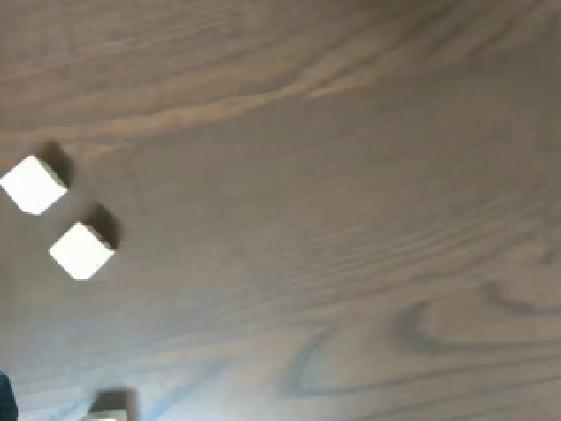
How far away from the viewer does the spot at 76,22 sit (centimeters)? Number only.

46.6

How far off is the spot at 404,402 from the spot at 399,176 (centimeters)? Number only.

17.5

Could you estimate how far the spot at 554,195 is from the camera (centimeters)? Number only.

46.0

